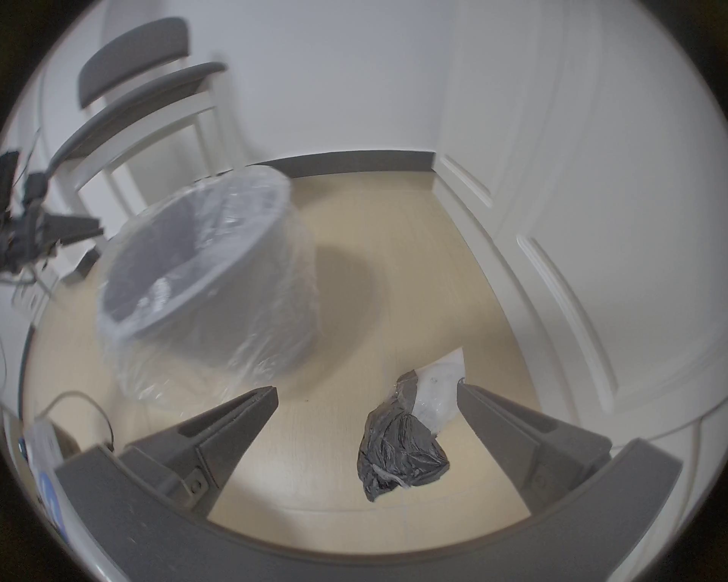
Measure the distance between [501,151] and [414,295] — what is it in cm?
32.8

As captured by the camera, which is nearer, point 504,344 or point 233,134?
point 504,344

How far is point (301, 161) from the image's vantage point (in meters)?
0.70

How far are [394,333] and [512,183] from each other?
1.114 ft

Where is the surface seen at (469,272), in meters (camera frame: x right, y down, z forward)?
(0.242, -0.045, 0.415)

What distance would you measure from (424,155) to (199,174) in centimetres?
101.5

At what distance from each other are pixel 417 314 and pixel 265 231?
0.30 meters

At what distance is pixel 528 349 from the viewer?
0.902 ft

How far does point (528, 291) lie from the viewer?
0.854 ft

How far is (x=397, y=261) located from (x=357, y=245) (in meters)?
0.11

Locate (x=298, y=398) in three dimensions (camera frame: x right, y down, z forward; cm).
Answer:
(-9.8, 16.2, 27.0)

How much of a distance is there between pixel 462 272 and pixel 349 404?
0.35 meters

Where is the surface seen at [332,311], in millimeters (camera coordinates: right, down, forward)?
(-57, 36, 364)

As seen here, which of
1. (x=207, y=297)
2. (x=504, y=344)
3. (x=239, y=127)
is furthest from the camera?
(x=239, y=127)

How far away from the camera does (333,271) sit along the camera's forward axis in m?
0.42

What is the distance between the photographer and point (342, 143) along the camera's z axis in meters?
0.66

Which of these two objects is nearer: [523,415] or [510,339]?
[523,415]

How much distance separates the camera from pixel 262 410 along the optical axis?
0.07 metres

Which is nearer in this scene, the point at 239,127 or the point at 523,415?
the point at 523,415

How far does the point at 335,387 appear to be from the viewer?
0.926 feet

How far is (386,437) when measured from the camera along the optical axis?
6.49 inches

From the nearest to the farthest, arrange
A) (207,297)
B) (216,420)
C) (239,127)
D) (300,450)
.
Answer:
(216,420) < (207,297) < (300,450) < (239,127)

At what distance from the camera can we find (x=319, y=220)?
54.2 centimetres
